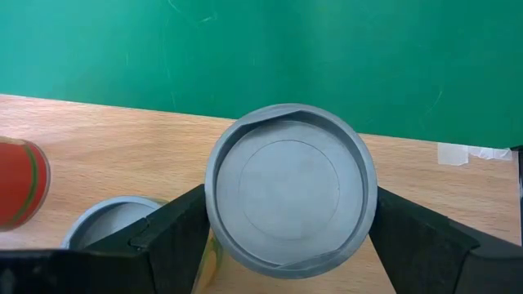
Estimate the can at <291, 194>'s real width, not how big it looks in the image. 6.0 centimetres, roughly.
